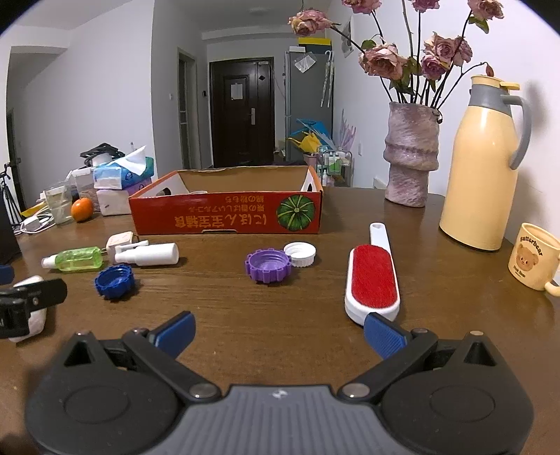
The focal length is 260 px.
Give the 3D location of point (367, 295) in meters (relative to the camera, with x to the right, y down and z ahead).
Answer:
(0.081, 0.040, 0.234)

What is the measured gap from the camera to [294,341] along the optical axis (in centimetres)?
22.3

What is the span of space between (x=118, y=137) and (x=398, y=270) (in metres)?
3.115

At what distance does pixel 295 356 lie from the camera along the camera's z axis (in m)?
0.209

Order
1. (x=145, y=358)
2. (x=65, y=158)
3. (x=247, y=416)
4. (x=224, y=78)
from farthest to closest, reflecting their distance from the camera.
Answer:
(x=224, y=78) → (x=65, y=158) → (x=145, y=358) → (x=247, y=416)

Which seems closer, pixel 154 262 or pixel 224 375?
pixel 224 375

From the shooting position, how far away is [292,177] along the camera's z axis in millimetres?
588

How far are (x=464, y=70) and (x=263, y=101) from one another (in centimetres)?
427.7

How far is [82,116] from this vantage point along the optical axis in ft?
6.931

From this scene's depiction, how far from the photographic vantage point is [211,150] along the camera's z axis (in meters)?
4.507

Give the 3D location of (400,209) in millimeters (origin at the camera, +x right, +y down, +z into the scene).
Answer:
(268, -97, 533)

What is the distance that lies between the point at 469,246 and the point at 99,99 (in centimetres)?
342.3

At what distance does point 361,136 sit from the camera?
1.730 m

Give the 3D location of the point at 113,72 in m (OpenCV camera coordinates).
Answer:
(-1.868, -2.010, 1.930)

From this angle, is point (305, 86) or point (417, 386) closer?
point (417, 386)

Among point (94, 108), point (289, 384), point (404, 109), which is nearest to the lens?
point (289, 384)

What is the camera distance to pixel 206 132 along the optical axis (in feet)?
13.806

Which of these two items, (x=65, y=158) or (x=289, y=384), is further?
(x=65, y=158)

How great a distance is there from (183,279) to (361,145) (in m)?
1.782

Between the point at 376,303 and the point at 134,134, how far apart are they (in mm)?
3021

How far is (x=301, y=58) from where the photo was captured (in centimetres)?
236.7

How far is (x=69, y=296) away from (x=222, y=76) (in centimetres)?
486.3

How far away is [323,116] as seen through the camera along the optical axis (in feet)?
8.967
